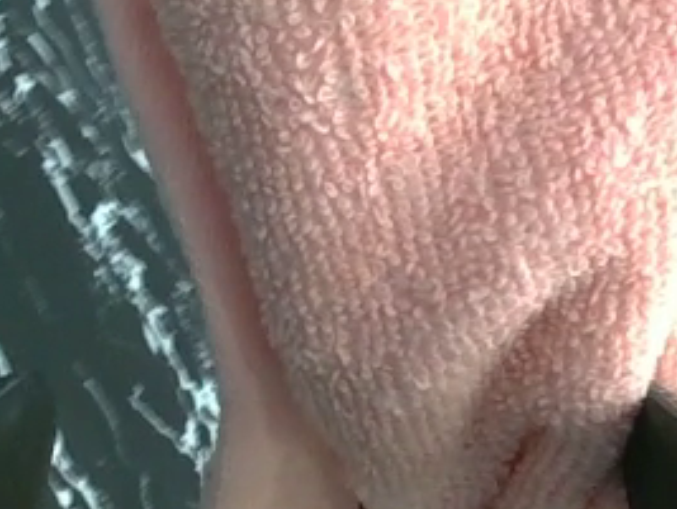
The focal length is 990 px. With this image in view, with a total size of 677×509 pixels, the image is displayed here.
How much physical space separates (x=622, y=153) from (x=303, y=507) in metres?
0.075

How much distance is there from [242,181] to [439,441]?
47 mm

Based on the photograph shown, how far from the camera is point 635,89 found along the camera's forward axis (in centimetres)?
12.0

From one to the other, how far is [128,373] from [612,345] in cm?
37.7

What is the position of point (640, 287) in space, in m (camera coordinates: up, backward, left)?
(-0.004, -0.128, -0.039)

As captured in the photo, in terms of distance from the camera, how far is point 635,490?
5.68 inches

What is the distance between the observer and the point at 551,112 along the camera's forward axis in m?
0.121

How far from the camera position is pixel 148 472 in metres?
0.459

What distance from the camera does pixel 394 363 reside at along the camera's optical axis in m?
0.132

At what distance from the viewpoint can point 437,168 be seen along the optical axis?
123mm

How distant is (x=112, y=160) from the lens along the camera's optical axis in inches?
21.78

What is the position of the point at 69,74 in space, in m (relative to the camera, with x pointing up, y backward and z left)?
(0.099, -0.550, 0.148)

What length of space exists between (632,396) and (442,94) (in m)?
0.050

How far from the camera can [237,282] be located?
0.441ft

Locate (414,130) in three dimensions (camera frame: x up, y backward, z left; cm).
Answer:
(1.5, -12.0, -0.9)

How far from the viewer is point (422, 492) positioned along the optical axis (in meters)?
0.144
